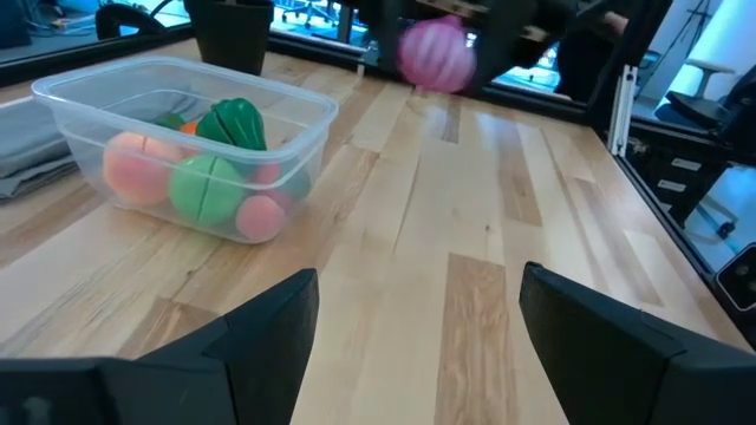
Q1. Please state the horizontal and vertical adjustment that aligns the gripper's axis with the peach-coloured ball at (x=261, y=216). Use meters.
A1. Left by 0.091 meters; down by 0.032 meters

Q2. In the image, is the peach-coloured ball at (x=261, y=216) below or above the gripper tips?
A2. Above

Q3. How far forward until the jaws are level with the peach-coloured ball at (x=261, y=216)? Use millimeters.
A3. 144 millimeters

